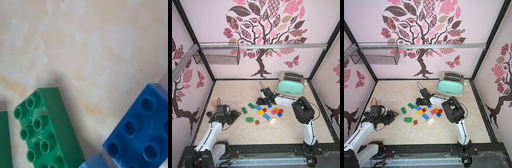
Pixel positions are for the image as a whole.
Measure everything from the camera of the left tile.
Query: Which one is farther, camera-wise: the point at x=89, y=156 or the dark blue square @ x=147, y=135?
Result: The point at x=89, y=156 is farther.
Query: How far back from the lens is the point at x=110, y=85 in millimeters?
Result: Its depth is about 142 mm.
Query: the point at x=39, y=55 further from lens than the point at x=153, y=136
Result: yes
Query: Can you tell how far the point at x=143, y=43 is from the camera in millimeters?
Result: 126 mm from the camera.
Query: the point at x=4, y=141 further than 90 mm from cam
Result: yes
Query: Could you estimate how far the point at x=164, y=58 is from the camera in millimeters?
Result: Depth: 116 mm.
